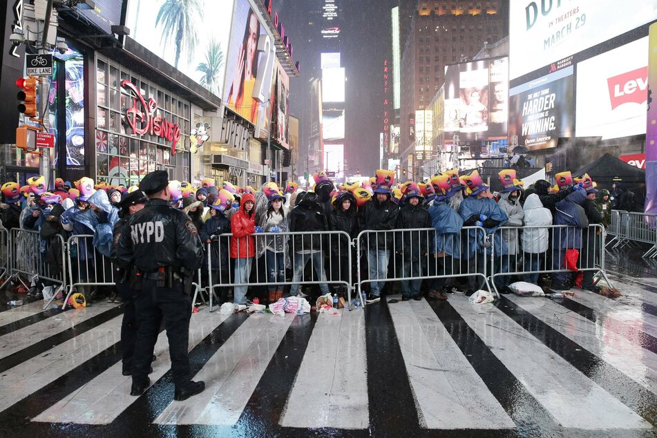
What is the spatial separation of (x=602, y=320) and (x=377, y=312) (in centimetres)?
313

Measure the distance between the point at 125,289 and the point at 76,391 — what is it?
39.4 inches

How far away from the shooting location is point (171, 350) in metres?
3.87

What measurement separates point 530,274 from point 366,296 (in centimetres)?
316

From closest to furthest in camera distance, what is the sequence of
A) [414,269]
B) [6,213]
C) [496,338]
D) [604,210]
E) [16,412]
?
[16,412], [496,338], [414,269], [6,213], [604,210]

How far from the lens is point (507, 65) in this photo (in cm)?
6316

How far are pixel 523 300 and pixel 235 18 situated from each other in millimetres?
32096

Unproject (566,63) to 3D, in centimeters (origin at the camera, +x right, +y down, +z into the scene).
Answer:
(1904, -1242, 3534)

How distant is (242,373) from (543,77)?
42.6 m

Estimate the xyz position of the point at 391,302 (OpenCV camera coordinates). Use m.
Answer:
(1.06, 1.40, 7.43)

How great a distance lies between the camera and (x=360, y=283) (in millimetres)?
7188

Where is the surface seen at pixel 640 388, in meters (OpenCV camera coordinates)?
(2.82, 1.53, 3.99)

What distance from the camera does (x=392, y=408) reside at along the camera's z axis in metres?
3.66

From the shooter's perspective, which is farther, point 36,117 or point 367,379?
point 36,117

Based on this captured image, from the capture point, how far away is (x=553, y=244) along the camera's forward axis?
26.7 ft

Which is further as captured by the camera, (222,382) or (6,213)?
(6,213)

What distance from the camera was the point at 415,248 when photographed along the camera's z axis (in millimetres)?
7676

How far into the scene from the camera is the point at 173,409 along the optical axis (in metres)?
3.70

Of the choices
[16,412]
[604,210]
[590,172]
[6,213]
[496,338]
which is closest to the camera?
[16,412]

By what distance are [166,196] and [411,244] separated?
14.9ft

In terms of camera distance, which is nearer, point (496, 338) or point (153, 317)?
point (153, 317)

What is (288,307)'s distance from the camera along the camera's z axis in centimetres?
681

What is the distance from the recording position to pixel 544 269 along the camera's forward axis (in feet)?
27.5
